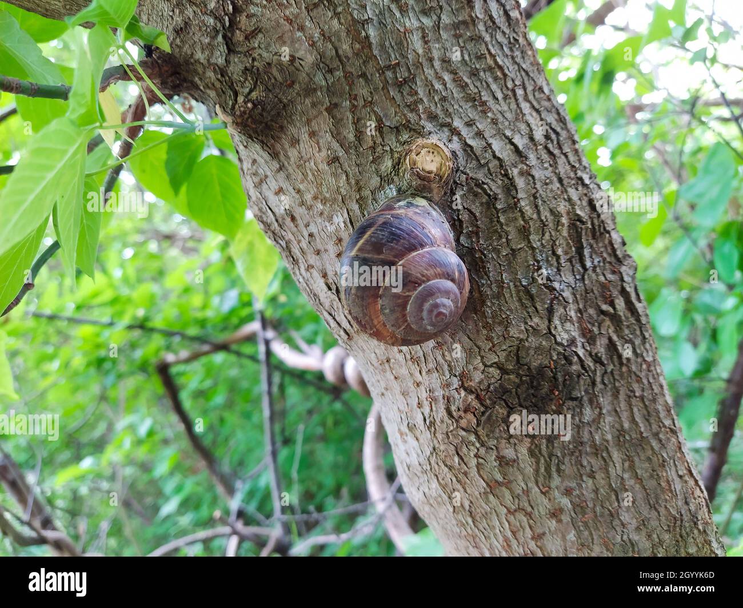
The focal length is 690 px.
For this image, determine the depth of the green leaf at (91, 210).
approx. 7.2 in

For this image, determine the depth of the snail shell at (403, 273).
approx. 6.5 in

For this image, determine the depth of the lime green leaves at (255, 257).
approx. 10.2 in

For this image, determine the depth of point (319, 26).
approx. 6.9 in

For this image, determine the depth of point (459, 166).
approx. 7.2 in

